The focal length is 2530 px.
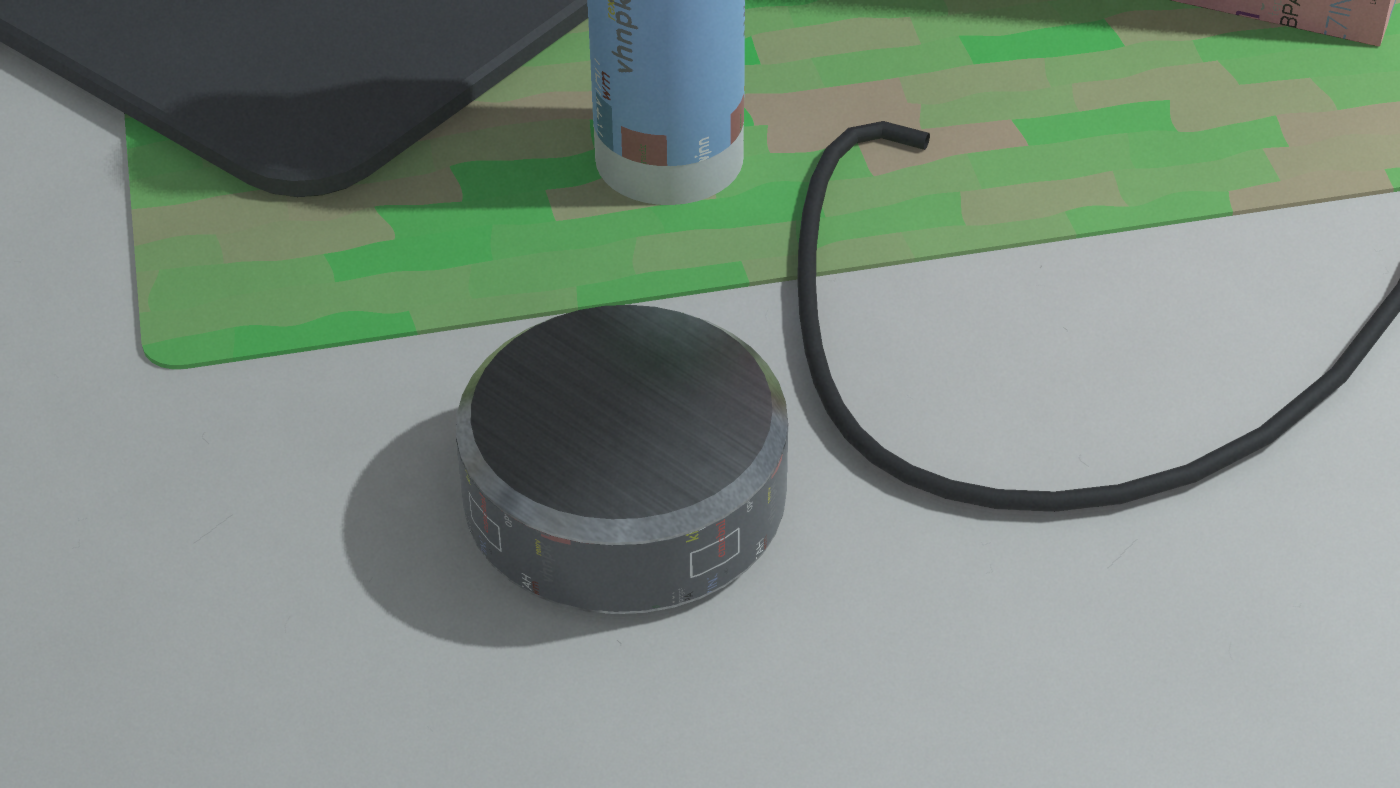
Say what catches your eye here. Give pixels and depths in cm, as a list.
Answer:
- can [623,458]: 63.3 cm

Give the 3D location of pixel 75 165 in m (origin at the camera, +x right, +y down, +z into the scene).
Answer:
(-0.190, -0.069, 0.770)

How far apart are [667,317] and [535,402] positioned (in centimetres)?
4.6

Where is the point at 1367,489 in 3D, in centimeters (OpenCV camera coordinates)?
(17.7, 2.5, 67.1)

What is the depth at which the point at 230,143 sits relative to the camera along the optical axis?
759mm

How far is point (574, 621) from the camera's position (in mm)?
641

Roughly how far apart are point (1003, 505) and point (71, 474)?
24.8 cm

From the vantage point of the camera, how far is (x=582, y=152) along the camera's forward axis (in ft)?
2.527

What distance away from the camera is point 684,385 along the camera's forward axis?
0.651 metres

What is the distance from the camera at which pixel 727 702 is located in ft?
2.042

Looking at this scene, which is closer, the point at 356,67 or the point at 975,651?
the point at 975,651

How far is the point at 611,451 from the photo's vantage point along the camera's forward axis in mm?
635

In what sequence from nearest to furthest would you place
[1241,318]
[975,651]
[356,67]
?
[975,651], [1241,318], [356,67]

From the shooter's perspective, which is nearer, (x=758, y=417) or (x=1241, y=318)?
(x=758, y=417)

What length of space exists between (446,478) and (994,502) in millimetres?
145

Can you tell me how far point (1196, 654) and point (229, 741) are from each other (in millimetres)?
239

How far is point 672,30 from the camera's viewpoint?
2.321 feet

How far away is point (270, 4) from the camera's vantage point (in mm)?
808
